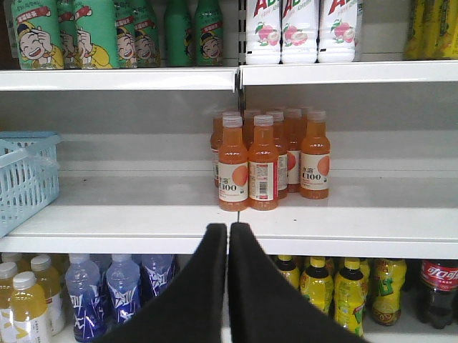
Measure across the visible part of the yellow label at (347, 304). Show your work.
True span ≈ 5.7 cm
Edges: (335, 304), (364, 304)
Span in pixels = 364 - 335 = 29 px
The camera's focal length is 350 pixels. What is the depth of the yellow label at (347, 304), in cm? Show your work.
Distance from the camera = focal length · true span / span in pixels = 350 · 5.7 / 29 = 68.8 cm
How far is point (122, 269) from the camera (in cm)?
75.8
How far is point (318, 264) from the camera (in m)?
0.729
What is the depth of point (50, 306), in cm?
77.2
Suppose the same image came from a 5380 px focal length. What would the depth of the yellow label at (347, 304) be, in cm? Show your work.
Distance from the camera = focal length · true span / span in pixels = 5380 · 5.7 / 29 = 1057.4 cm
